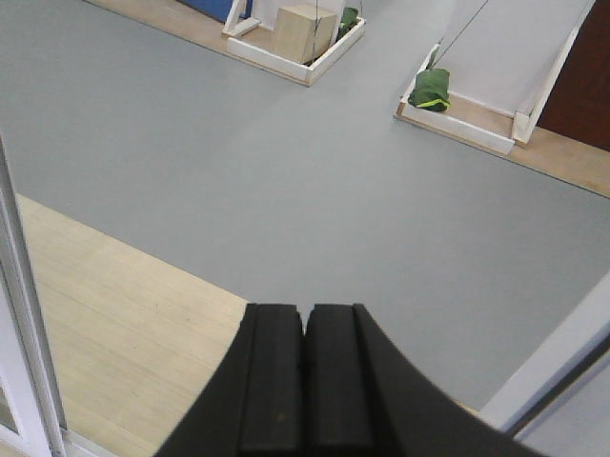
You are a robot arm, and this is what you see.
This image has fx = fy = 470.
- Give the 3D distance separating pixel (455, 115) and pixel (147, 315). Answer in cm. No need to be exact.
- 204 cm
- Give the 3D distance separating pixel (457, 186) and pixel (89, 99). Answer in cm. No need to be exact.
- 166 cm
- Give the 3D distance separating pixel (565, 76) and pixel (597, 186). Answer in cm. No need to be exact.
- 65 cm
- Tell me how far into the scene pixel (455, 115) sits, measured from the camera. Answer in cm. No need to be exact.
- 265 cm
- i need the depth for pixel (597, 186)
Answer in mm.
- 2384 mm
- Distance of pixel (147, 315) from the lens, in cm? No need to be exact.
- 128 cm
